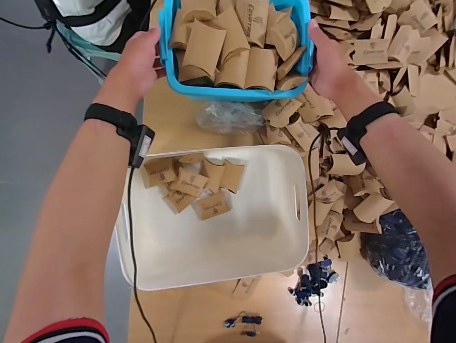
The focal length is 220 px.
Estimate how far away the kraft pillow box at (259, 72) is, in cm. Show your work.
Endpoints: (265, 48), (259, 88)
Physical size ≈ 7.3 cm
Apparent size = √((265 - 259)² + (88 - 48)²) = 40 px
Depth = focal length × physical size / apparent size = 220 × 7.3 / 40 = 40.1 cm
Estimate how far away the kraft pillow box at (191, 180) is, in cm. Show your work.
Endpoints: (172, 182), (201, 194)
Physical size ≈ 7.5 cm
Apparent size = √((201 - 172)² + (194 - 182)²) = 31 px
Depth = focal length × physical size / apparent size = 220 × 7.5 / 31 = 53.2 cm
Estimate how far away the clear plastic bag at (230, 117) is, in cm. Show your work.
Endpoints: (195, 116), (264, 119)
Physical size ≈ 16.8 cm
Apparent size = √((264 - 195)² + (119 - 116)²) = 69 px
Depth = focal length × physical size / apparent size = 220 × 16.8 / 69 = 53.6 cm
